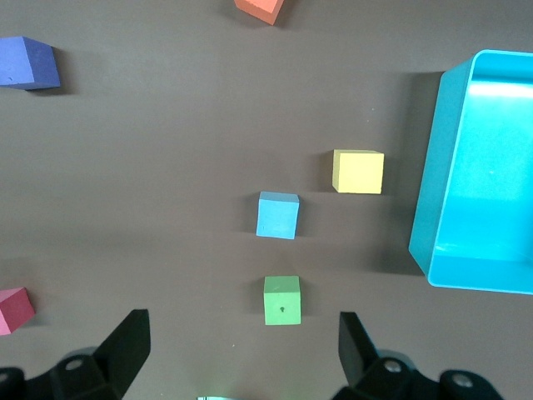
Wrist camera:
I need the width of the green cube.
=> I'd say 0.059m.
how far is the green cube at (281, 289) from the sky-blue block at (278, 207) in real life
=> About 0.144m, straight-line.
